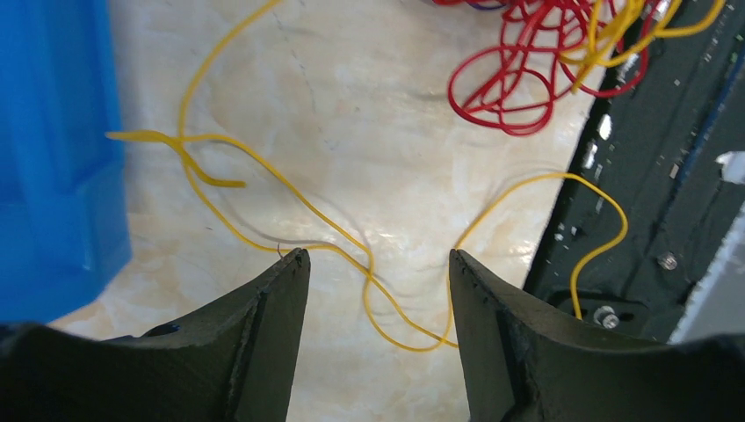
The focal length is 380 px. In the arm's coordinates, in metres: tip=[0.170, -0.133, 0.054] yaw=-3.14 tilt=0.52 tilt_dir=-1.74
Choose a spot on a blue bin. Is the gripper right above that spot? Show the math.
Blue bin: at (66, 251)
Where the gripper would land: (369, 215)
Gap right in the image ~ -0.103 m
Gap up in the image ~ 0.016 m (measured parallel to the ground, though from here the point appears below the landing spot)
Image right, in the arm's axes = (cos(yaw), sin(yaw)) = (cos(-3.14), sin(-3.14)) = (-1.000, -0.002)
Image up, in the arm's axes = (-sin(yaw), cos(yaw)) = (0.002, -1.000)
Move = gap right * image right + gap up * image up = -0.103 * (-1.000, -0.002) + 0.016 * (0.002, -1.000) = (0.103, -0.016) m
Target = tip + move = (0.170, -0.133) + (0.103, -0.016) = (0.273, -0.149) m
Length of the move = sqrt(0.103**2 + (-0.016)**2) = 0.104 m
Lined up (within 0.02 m)? 0.104 >= 0.02, so no
